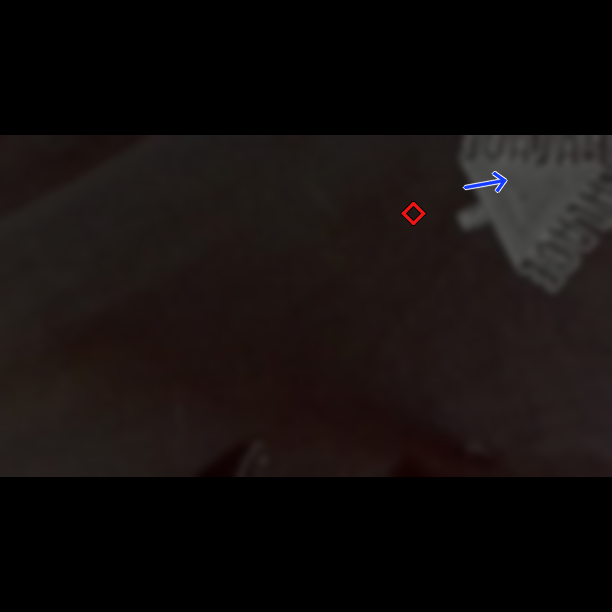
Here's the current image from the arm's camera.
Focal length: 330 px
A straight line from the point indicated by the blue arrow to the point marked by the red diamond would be 4.0 centimeters long.
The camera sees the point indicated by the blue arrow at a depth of 14.0 centimeters.
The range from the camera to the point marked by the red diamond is 14.6 centimeters.
